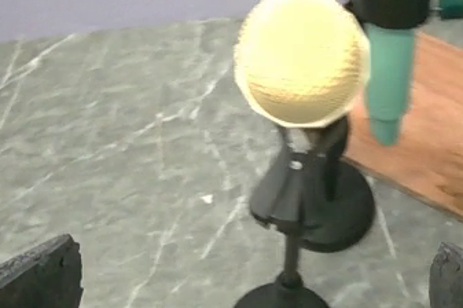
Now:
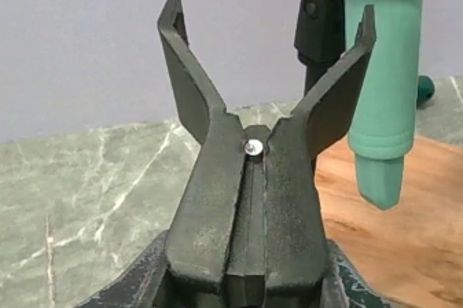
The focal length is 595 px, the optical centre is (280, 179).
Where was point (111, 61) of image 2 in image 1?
out of view
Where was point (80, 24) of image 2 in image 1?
out of view
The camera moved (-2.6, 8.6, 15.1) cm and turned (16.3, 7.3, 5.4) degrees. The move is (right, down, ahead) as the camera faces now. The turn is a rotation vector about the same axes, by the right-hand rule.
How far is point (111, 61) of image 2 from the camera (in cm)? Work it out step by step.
Same point in image 1: out of view, so can't triangulate
Depth ~ 59.6 cm
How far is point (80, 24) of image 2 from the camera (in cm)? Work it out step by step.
Same point in image 1: out of view, so can't triangulate
Depth ~ 56.1 cm
